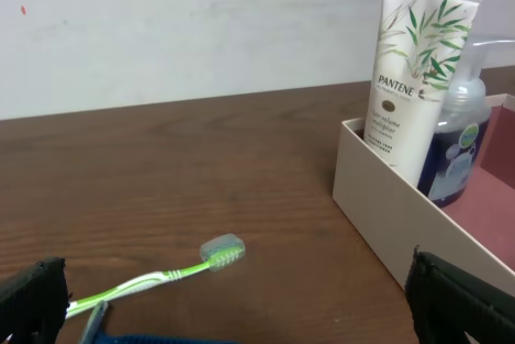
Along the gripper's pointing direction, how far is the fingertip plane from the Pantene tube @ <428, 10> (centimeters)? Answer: roughly 18.4 cm
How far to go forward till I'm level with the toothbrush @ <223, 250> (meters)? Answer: roughly 0.174 m
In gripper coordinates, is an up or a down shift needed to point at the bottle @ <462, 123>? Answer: down
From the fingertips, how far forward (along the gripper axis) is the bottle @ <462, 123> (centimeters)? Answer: roughly 20.9 cm
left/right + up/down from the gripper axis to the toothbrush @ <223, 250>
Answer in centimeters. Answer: left by 0.6 cm, down by 14.9 cm
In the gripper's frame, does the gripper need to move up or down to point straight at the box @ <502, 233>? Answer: down
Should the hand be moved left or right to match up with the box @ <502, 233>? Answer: right
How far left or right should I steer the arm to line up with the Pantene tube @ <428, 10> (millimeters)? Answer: right by 134 mm
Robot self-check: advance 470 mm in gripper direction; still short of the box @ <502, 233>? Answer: nope
